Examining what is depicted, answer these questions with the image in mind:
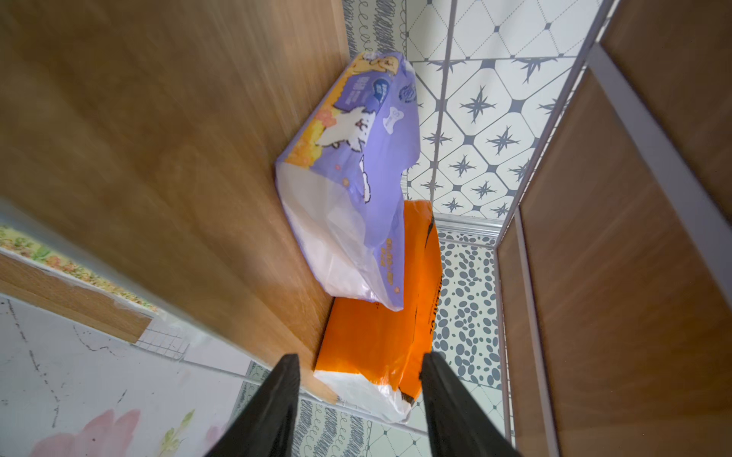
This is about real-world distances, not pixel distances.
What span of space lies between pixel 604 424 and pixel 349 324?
0.137 metres

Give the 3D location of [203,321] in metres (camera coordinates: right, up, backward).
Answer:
(-0.055, -0.032, -0.089)

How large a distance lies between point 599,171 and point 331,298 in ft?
0.604

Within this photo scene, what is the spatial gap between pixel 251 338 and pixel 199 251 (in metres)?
0.051

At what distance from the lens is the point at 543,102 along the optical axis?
0.384m

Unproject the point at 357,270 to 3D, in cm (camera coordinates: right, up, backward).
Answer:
(-0.2, -2.4, -13.6)

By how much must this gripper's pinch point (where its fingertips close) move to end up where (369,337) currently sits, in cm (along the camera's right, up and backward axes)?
(0.5, -2.3, -7.8)

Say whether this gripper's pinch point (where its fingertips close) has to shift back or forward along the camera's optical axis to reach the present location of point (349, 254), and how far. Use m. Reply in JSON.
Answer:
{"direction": "forward", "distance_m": 0.030}

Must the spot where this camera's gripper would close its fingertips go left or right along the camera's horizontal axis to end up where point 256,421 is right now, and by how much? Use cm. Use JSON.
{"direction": "left", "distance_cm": 2.6}

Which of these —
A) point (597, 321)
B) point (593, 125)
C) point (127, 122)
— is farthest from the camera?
point (593, 125)

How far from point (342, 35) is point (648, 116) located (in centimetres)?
16.9

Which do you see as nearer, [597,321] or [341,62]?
[597,321]

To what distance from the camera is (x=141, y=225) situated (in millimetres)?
65

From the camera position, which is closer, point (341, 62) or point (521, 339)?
point (341, 62)

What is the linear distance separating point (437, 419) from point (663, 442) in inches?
3.20

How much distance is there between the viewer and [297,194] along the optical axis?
0.375 ft

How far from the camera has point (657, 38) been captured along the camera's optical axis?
0.111 meters

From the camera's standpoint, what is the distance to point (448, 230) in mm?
689

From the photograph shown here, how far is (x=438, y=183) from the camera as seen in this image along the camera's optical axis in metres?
0.591

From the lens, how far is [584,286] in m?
0.143

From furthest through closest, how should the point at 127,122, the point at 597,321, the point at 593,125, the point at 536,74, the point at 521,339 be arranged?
1. the point at 536,74
2. the point at 521,339
3. the point at 593,125
4. the point at 597,321
5. the point at 127,122

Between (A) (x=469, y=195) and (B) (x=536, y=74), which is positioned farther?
(A) (x=469, y=195)

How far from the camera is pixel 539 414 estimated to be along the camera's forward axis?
0.560ft

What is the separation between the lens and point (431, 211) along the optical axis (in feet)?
0.787

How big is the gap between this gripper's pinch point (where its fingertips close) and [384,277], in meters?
0.052

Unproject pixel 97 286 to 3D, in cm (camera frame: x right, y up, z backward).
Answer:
(-21.8, -4.9, -21.2)

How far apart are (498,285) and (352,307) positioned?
185 mm
